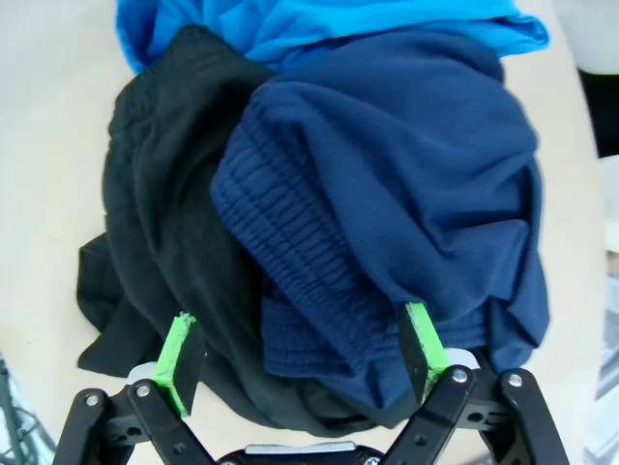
**Is pixel (545, 327) farther from the camera than pixel (373, 111), or is it the other way around? Answer in a sentence.**
Pixel (545, 327) is farther.

**depth from camera for pixel (519, 273)
Tell me briefly.**
Roughly 14.6 cm.

**what depth is pixel (515, 430) at
Answer in a sentence.**
I'd estimate 7.6 cm.

**How far away does pixel (109, 446) sit from the point where this was shot? Answer in a sentence.**
It's about 8.3 cm away.

**Pixel (240, 270) — depth? Answer in a sentence.**
It's roughly 15.0 cm from the lens.

**What is the true 3D distance from pixel (109, 446) to pixel (240, 270)? Answer in a sentence.**
That's roughly 8.9 cm.

